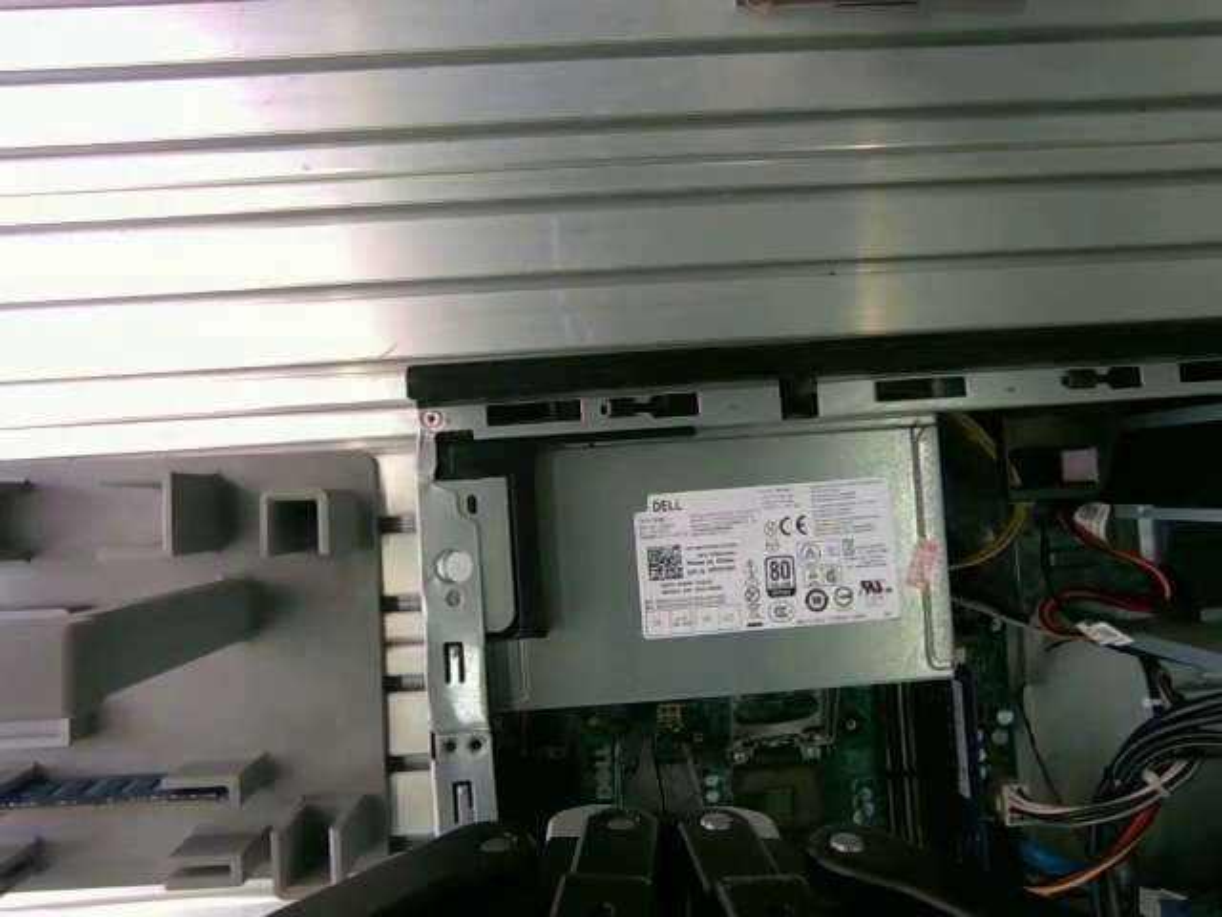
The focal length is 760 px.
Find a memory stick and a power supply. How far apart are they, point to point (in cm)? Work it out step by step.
Memory stick: pixel (77, 784), depth ≈ 35.9 cm
Power supply: pixel (745, 554), depth ≈ 22.5 cm
Offset across the image ≈ 32.3 cm
Depth offset = 35.9 - 22.5 = 13.4 cm
Distance = √(offset across the image² + depth offset²) = √(32.3² + 13.4²) = 35.0 cm
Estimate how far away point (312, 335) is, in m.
0.383
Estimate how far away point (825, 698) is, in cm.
35.7
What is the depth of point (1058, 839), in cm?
34.3
